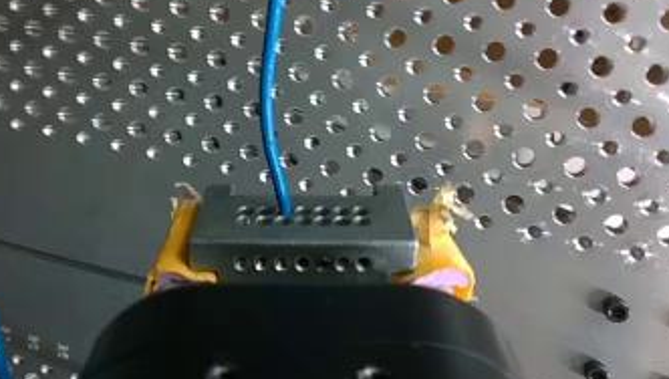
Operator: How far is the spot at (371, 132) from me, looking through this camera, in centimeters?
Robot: 26.7 centimeters
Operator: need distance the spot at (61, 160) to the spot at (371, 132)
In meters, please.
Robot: 0.164 meters
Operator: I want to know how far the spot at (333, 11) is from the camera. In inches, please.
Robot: 10.2 inches
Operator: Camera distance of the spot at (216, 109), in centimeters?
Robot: 28.1 centimeters
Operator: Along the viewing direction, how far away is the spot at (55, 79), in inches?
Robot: 11.7 inches
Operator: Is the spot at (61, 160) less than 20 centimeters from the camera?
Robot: No
